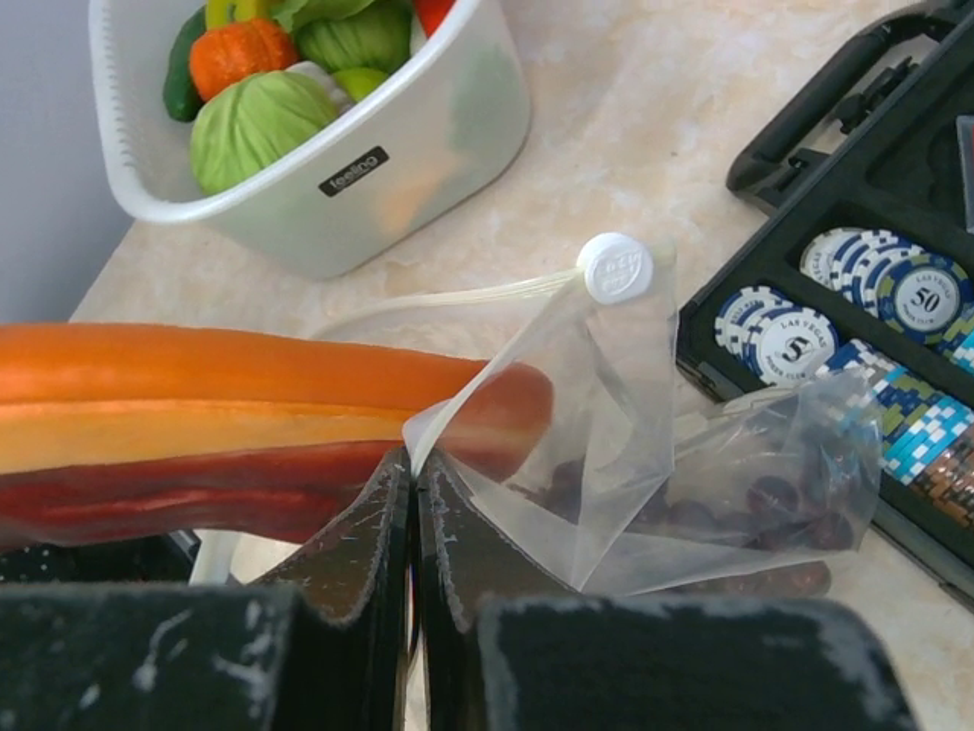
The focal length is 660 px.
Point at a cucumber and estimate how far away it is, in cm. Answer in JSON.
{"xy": [180, 95], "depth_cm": 48.5}
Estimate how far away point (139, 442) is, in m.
0.157
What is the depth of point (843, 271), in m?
0.304
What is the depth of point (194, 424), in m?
0.155
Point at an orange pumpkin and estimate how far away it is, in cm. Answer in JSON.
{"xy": [242, 49], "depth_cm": 45.1}
